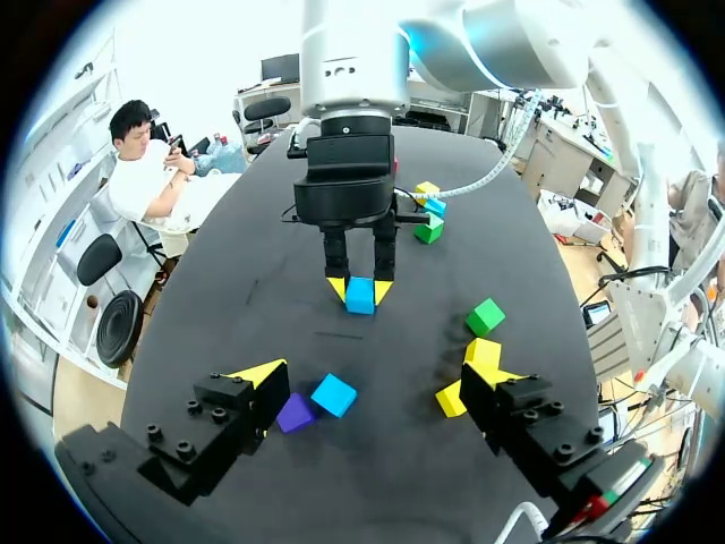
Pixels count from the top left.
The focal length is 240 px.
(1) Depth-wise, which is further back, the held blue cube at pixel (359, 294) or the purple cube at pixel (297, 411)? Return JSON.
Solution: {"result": "held blue cube"}
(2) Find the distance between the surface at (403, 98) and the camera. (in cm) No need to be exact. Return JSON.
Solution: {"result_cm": 15}
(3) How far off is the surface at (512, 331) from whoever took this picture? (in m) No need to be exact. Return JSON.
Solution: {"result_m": 0.26}
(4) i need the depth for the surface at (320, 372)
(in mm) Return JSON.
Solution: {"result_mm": 233}
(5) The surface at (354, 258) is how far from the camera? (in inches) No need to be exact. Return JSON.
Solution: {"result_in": 13}
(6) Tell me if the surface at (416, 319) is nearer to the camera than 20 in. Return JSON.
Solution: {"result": true}
